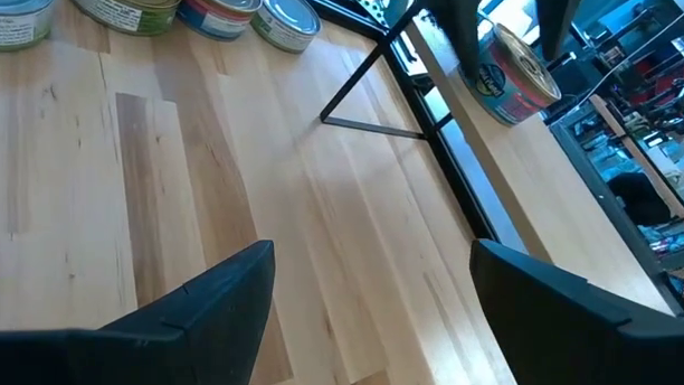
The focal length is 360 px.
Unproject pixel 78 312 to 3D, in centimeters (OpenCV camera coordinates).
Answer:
(-14.0, 6.4, 19.2)

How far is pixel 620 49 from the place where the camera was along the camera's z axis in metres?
2.947

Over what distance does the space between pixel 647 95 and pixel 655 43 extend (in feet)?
1.311

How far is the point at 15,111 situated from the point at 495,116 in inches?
13.79

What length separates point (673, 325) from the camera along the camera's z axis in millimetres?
59

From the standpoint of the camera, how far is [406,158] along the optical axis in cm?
48.9

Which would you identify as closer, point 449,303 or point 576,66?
point 449,303

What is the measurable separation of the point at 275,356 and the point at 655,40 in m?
3.809

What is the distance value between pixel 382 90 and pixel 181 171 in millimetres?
363

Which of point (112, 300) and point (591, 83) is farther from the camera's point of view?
point (591, 83)

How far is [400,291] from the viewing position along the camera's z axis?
0.349 metres

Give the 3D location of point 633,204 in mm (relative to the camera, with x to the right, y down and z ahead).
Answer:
(2369, 95, 2914)

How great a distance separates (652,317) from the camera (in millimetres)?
62

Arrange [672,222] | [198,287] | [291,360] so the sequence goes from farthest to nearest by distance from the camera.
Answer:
[672,222]
[291,360]
[198,287]

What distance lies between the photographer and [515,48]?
29.9 centimetres

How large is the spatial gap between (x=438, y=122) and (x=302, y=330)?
392 mm

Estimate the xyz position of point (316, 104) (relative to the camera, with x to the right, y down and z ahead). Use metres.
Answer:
(-0.030, -0.104, 0.428)

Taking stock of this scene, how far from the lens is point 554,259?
0.240m

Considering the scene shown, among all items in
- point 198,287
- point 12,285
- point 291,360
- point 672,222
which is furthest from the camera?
point 672,222

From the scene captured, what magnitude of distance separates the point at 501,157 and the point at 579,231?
9.8 cm

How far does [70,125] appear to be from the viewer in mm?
241

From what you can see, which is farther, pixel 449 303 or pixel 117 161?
pixel 449 303

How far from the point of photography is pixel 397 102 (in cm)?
56.2
